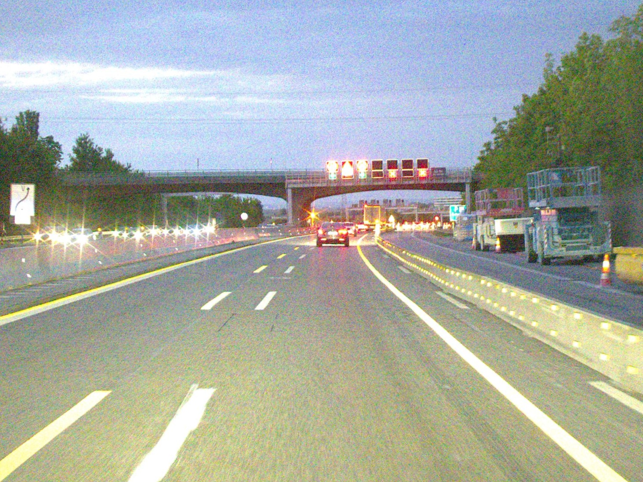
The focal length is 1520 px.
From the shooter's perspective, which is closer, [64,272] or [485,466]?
[485,466]

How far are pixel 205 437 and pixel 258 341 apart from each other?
318 inches

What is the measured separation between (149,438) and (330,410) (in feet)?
6.61

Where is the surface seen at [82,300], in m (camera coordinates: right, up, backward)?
(-4.25, -1.05, -26.95)

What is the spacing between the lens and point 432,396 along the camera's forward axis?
12.9 m

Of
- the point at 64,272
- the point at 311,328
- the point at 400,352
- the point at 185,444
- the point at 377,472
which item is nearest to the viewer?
the point at 377,472

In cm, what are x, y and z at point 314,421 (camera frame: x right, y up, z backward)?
(-5, -133, -1125)

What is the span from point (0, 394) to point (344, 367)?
384cm

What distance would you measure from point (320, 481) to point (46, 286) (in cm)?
2248

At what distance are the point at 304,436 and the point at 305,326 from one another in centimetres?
1039

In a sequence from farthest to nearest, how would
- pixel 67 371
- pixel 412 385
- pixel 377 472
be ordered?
1. pixel 67 371
2. pixel 412 385
3. pixel 377 472

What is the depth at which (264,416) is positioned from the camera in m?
11.5

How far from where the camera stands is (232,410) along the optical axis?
1186cm

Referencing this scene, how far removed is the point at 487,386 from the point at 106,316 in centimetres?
1025

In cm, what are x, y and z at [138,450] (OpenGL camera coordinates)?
(-118, -135, -984)

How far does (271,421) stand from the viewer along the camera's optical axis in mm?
11320

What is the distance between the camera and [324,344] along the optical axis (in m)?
18.0

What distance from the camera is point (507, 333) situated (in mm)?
19636

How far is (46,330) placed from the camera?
1997 centimetres

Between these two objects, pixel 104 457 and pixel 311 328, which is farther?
pixel 311 328

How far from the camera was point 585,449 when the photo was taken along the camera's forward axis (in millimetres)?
9980

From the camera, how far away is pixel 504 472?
30.0ft
